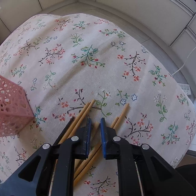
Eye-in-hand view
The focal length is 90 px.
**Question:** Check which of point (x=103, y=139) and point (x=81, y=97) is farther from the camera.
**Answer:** point (x=81, y=97)

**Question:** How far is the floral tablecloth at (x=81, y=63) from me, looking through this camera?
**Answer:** 13.8cm

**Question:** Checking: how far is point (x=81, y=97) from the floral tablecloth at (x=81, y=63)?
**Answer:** 5.4cm

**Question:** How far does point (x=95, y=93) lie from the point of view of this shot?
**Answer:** 13.0cm

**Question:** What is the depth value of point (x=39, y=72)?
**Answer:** 13.8cm

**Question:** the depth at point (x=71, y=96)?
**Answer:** 12.9cm

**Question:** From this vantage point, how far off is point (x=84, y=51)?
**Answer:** 14.3cm

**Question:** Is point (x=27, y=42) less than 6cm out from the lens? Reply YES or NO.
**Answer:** NO

